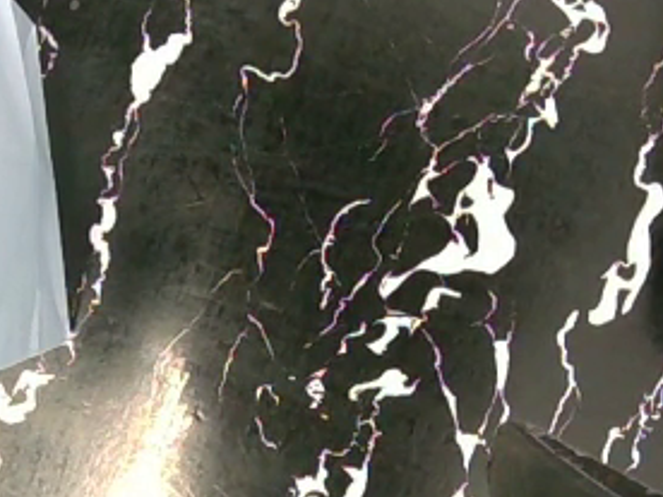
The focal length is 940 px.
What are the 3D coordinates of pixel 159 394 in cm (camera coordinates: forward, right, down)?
(32.4, -6.0, 5.1)

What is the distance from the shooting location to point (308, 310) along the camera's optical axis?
329 millimetres

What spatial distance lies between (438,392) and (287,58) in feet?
0.416

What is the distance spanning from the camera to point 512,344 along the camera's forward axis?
1.100 feet

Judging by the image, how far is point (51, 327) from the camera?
1.009ft

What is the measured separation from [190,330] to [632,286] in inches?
6.08

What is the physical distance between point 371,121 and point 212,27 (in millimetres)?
63

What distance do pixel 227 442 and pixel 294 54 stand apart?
137 millimetres

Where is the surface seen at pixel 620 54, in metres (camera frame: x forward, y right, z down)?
(0.339, 0.098, -0.066)

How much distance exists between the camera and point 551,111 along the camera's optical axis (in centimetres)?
33.7

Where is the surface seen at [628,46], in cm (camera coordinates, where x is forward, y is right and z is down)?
(33.9, 10.0, -6.8)

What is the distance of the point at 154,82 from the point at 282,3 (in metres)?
0.051

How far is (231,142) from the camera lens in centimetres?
32.7

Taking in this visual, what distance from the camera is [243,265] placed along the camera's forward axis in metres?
0.327

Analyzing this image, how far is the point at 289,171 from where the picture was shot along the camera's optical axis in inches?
12.94

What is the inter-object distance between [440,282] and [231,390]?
0.082 meters

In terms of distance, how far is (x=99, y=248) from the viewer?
0.322 metres

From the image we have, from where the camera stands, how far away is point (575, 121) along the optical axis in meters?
0.338
